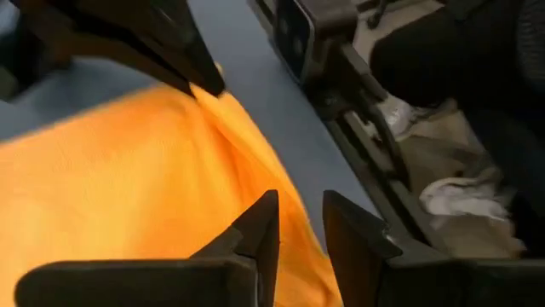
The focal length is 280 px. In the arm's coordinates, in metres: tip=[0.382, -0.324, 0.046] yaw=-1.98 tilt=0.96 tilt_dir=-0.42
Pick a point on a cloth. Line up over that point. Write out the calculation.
Cloth: at (129, 182)
Going straight down, the gripper lands at: (295, 229)
Error right in the picture: about -0.092 m
Error up in the picture: about 0.029 m
Picture right, in the arm's axes = (cos(yaw), sin(yaw)) = (cos(-1.98), sin(-1.98)) = (-0.398, -0.917)
Picture up, in the arm's axes = (-sin(yaw), cos(yaw)) = (0.917, -0.398)
Move = error right * picture right + error up * picture up = -0.092 * (-0.398, -0.917) + 0.029 * (0.917, -0.398) = (0.063, 0.073) m
New position = tip + move = (0.382, -0.324) + (0.063, 0.073) = (0.445, -0.251) m
Length of the move = sqrt(0.063^2 + 0.073^2) = 0.096 m
Lined up before moving (within 0.02 m)? 0.096 >= 0.02, so no
